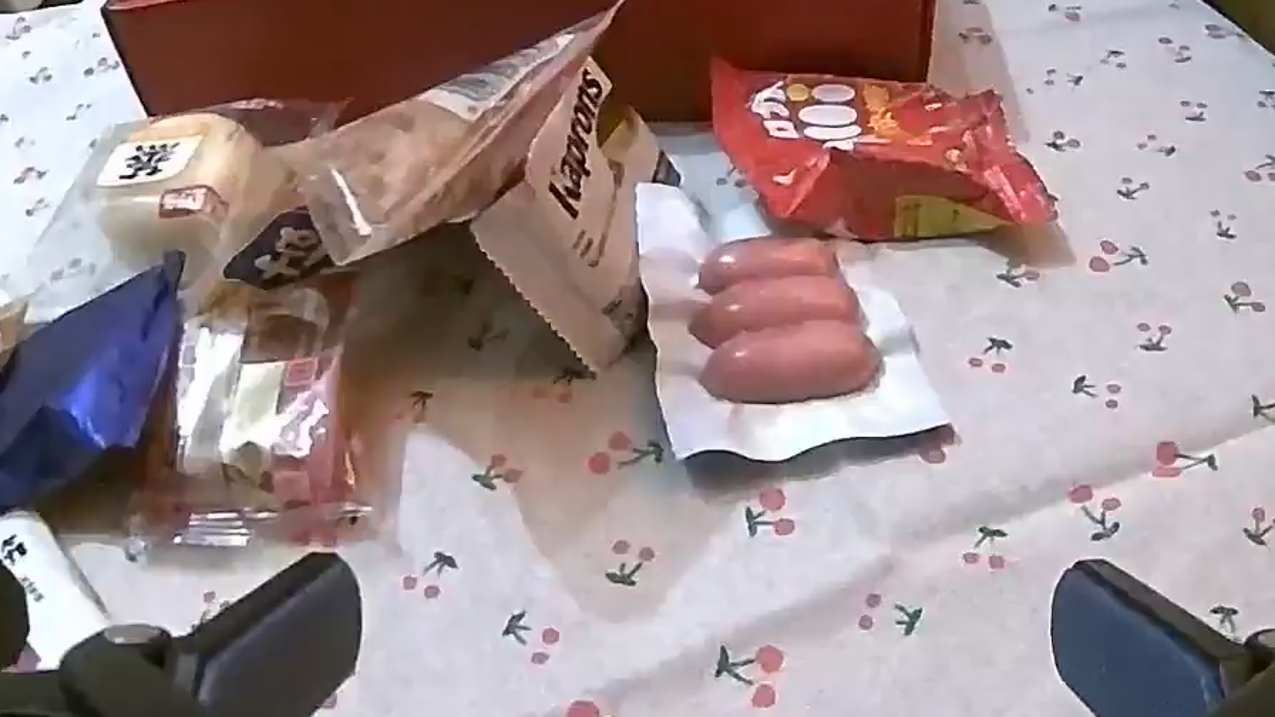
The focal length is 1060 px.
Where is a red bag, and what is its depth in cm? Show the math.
Location: (875, 152)
Endpoints: (718, 143), (1041, 177)
Size in the image = sqrt((1041 - 718)^2 + (177 - 143)^2) = 325 px
True size ≈ 9.6 cm
Distance from the camera = focal length * true size / size in the image = 1060 * 9.6 / 325 = 31.3 cm
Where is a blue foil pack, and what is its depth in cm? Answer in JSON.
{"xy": [57, 394], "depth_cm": 24.2}
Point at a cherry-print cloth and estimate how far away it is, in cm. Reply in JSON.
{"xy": [1196, 330], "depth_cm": 27.8}
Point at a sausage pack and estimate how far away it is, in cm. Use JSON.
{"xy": [790, 323], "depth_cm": 27.4}
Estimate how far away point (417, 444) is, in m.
0.271
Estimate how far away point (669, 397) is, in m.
0.262
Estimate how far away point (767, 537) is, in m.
0.246
